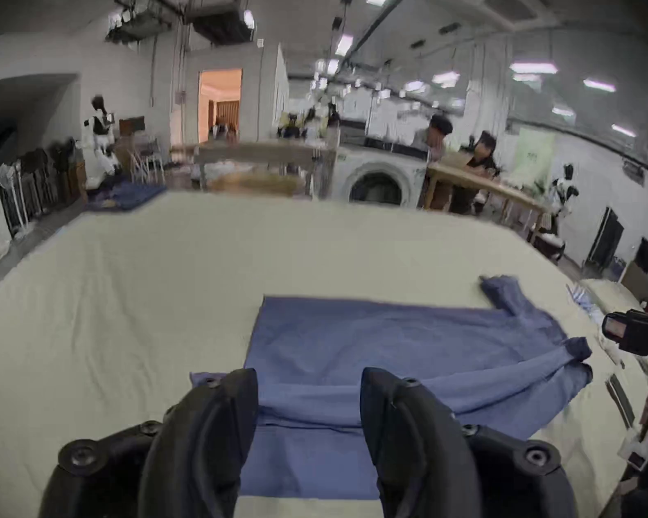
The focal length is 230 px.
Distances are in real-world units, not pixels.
distance from the spot at (140, 174) to the spot at (405, 264) is roughly 4.48 meters
The estimated depth of the spot at (120, 370) from the camera is 0.19 meters.
The range from the camera to the spot at (409, 175) is 1.33 meters.
In terms of distance to the camera, between the spot at (405, 264) and the spot at (140, 174) the larger belongs to the spot at (140, 174).
When the spot at (253, 123) and the spot at (116, 170) are compared by distance to the camera, the closer is the spot at (116, 170).
The spot at (232, 256) lies at roughly 0.44 meters from the camera.
The distance from the spot at (253, 123) to the spot at (232, 256) is 5.96 meters.
The spot at (116, 170) and the spot at (120, 370) are 3.55 meters apart.
